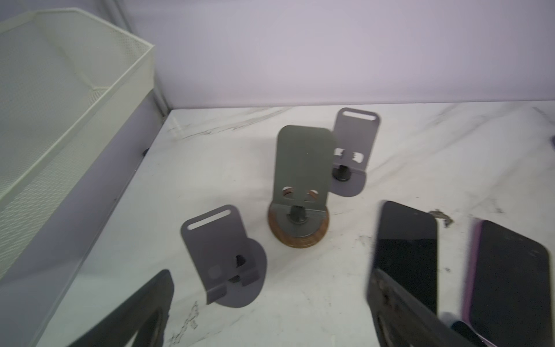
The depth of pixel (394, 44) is 15.8 inches.
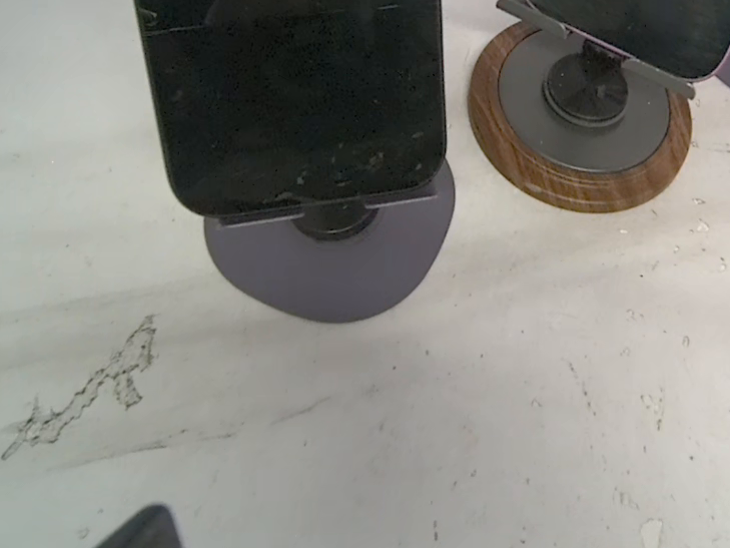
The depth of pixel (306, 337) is 9.2 inches.
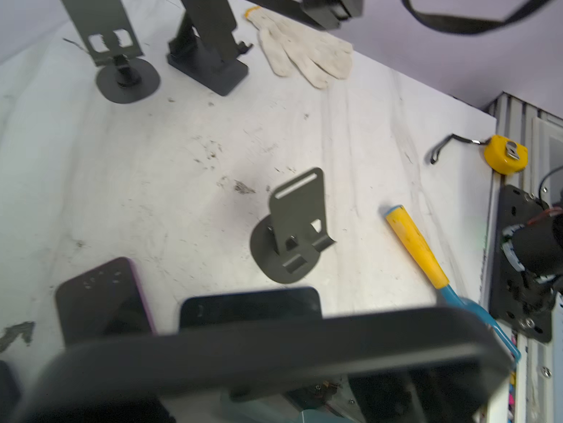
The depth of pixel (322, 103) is 15.6 inches.
